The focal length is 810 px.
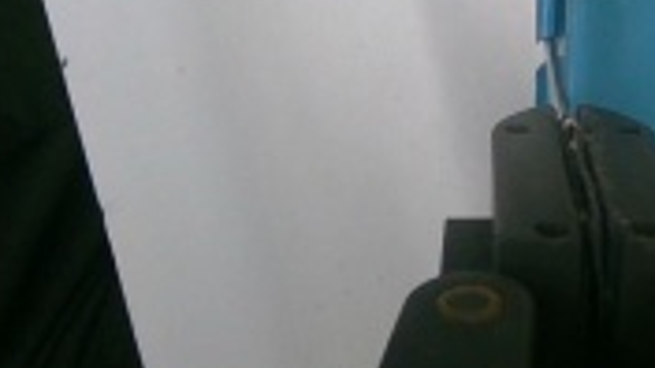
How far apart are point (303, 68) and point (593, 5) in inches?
3.12

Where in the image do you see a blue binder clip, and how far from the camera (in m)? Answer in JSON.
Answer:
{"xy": [619, 57], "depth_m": 0.121}

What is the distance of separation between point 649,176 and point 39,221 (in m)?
0.226

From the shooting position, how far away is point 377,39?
7.04 inches

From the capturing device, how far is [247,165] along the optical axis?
0.189 m

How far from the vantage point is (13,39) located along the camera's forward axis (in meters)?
0.276

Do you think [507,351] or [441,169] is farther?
[441,169]

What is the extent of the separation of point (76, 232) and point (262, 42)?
12.1 centimetres

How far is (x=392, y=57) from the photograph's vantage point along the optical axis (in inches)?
6.98

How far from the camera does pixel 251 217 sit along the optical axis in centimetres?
18.8

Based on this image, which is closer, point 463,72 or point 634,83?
point 634,83

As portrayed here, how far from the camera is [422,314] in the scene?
0.074 meters

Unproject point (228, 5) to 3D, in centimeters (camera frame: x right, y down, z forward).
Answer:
(-2.1, -4.1, 19.2)

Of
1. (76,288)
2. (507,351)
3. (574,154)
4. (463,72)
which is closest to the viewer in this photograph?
(507,351)

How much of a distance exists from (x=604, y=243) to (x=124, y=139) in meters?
0.138

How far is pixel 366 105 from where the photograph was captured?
179mm

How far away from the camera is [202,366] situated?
191mm

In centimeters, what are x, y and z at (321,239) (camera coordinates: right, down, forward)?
(0.0, 1.2, 18.2)
